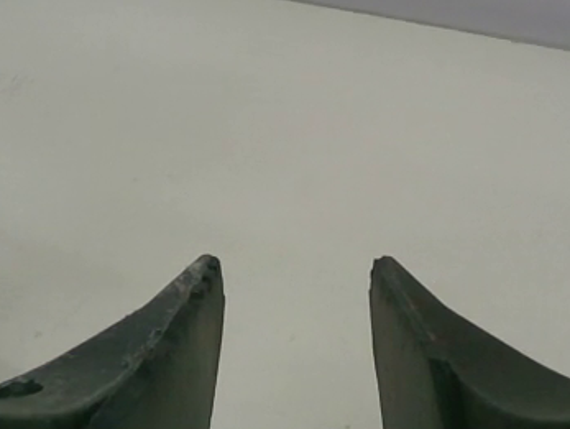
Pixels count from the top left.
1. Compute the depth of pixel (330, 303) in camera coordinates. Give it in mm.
409mm
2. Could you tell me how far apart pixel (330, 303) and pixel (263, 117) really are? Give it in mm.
203mm
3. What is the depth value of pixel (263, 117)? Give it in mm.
549mm
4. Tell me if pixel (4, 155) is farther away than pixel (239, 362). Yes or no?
yes
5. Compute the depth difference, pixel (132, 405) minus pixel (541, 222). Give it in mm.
-371mm
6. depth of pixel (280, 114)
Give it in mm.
551mm
